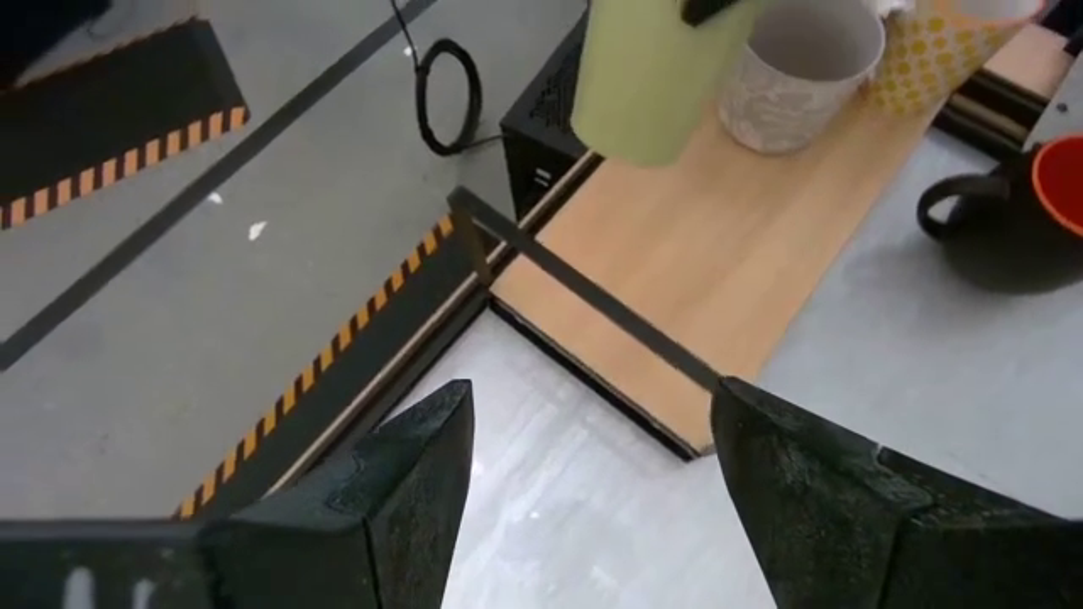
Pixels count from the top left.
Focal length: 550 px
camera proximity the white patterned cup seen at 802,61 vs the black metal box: The white patterned cup
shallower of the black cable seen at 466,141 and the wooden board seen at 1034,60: The wooden board
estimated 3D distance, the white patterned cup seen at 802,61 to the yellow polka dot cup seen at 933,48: 8.8 centimeters
